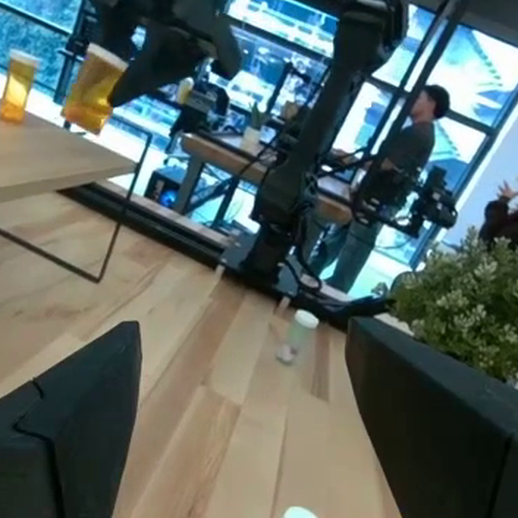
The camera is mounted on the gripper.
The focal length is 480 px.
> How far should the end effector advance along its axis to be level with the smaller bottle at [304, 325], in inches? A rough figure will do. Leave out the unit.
15
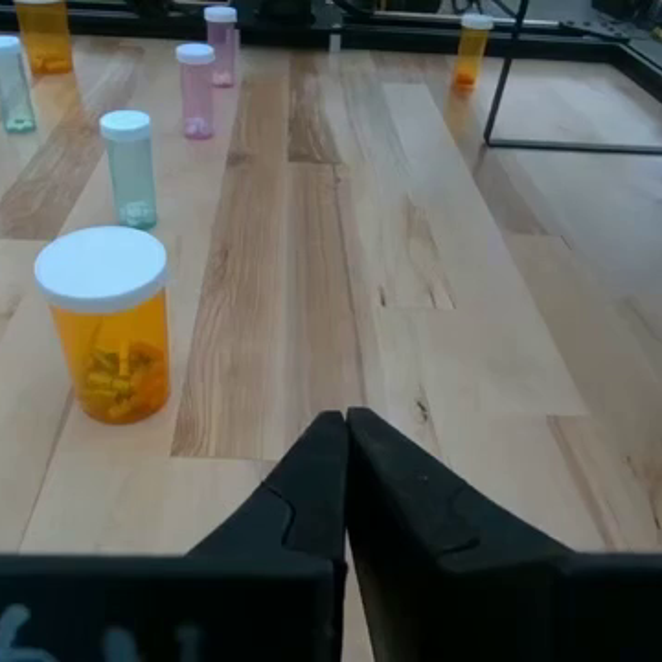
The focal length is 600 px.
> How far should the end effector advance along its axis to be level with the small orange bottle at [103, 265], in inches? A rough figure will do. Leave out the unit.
4
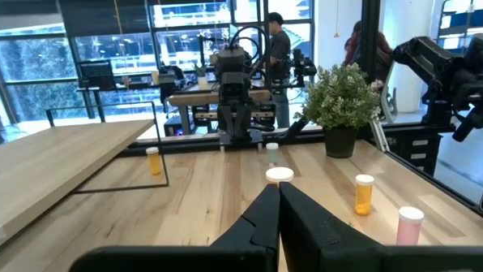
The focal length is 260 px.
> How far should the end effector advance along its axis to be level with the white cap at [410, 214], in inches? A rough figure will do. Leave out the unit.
7
